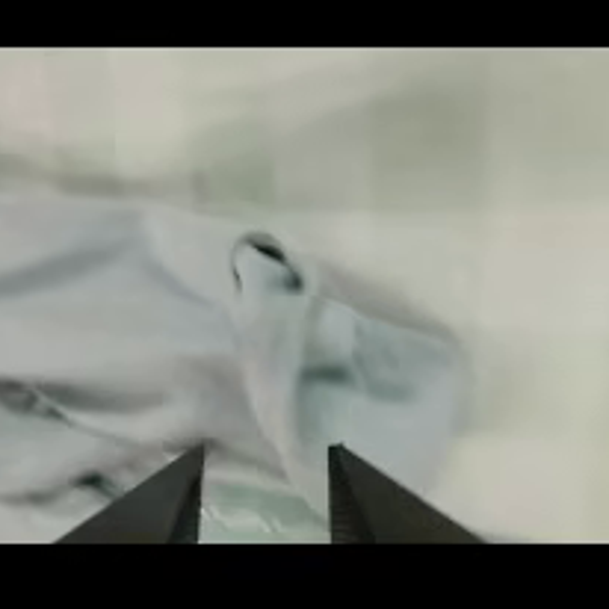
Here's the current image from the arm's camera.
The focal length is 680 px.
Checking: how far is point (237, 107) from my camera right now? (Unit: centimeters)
26.6 cm

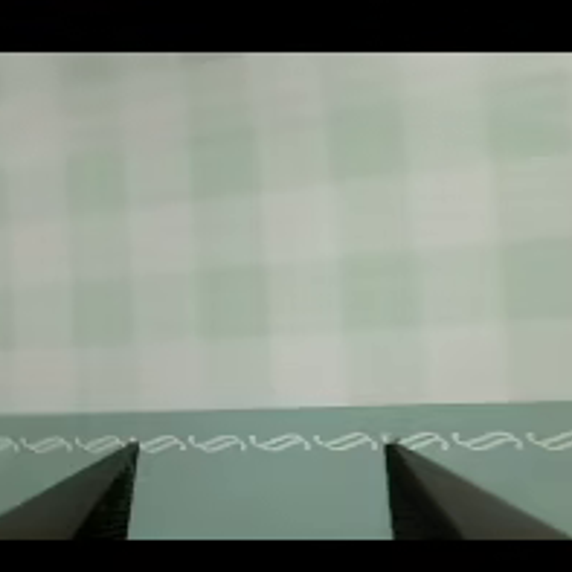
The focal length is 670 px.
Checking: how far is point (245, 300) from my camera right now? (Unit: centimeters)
38.4 cm

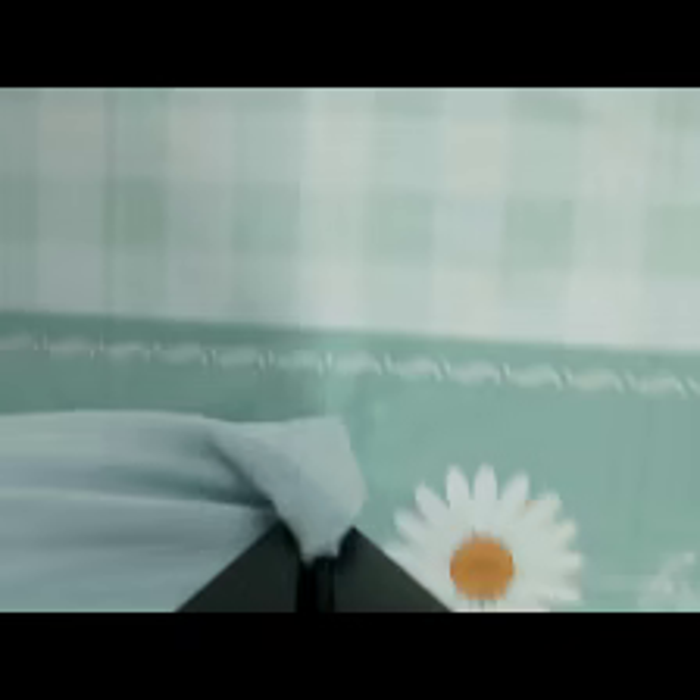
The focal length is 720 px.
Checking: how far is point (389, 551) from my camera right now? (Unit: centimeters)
45.8 cm

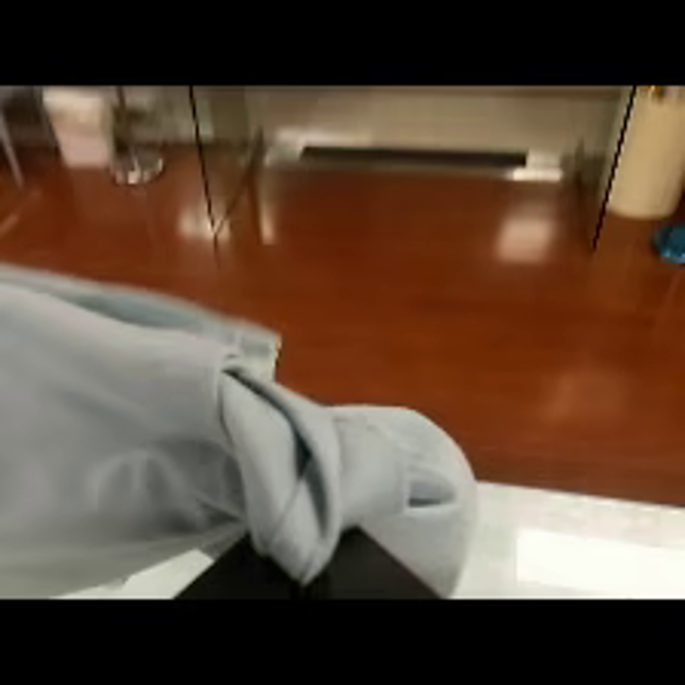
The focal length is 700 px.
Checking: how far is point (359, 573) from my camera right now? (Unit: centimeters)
14.2 cm

